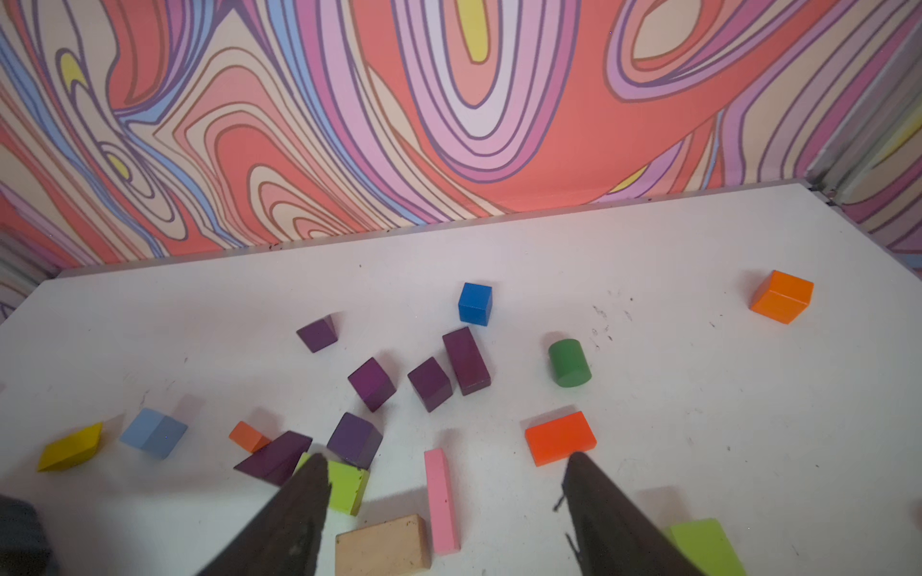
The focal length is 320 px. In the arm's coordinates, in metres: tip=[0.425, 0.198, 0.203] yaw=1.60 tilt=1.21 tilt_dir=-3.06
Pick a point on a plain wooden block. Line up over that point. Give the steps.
Plain wooden block: at (385, 548)
Where the gripper would land: (480, 552)
Gap right in the picture ≈ -0.064 m
Gap up in the picture ≈ 0.000 m
Picture right, in the arm's axes = (cos(yaw), sin(yaw)) = (cos(1.60), sin(1.60)) = (-0.029, 1.000)
Picture up, in the arm's axes = (-sin(yaw), cos(yaw)) = (-1.000, -0.029)
Move = gap right * picture right + gap up * picture up = -0.064 * (-0.029, 1.000) + 0.000 * (-1.000, -0.029) = (0.002, -0.064) m
New position = tip + move = (0.425, 0.198) + (0.002, -0.064) = (0.427, 0.134) m
Length of the move = sqrt(0.002^2 + (-0.064)^2) = 0.064 m
Lined up before the move (within 0.02 m)? 0.064 >= 0.02, so no
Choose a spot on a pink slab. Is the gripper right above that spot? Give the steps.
Pink slab: at (446, 545)
Where the gripper would land: (480, 552)
Gap right in the picture ≈ -0.022 m
Gap up in the picture ≈ 0.002 m
Picture right, in the arm's axes = (cos(yaw), sin(yaw)) = (cos(1.60), sin(1.60)) = (-0.029, 1.000)
Picture up, in the arm's axes = (-sin(yaw), cos(yaw)) = (-1.000, -0.029)
Move = gap right * picture right + gap up * picture up = -0.022 * (-0.029, 1.000) + 0.002 * (-1.000, -0.029) = (-0.001, -0.022) m
New position = tip + move = (0.425, 0.198) + (-0.001, -0.022) = (0.424, 0.176) m
Length of the move = sqrt((-0.001)^2 + (-0.022)^2) = 0.022 m
Lined up (within 0.02 m)? 0.022 >= 0.02, so no
